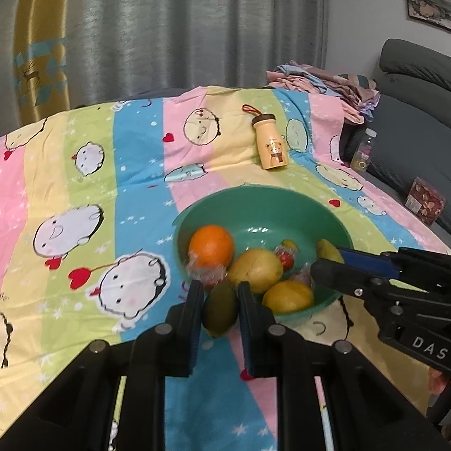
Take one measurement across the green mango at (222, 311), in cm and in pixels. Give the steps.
Real span ≈ 2.0 cm
Edge pixels: (207, 296), (234, 323)
Span in pixels = sqrt((234 - 207)^2 + (323 - 296)^2) = 38 px
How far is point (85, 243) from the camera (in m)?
0.32
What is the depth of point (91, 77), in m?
0.56
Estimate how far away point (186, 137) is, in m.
0.47
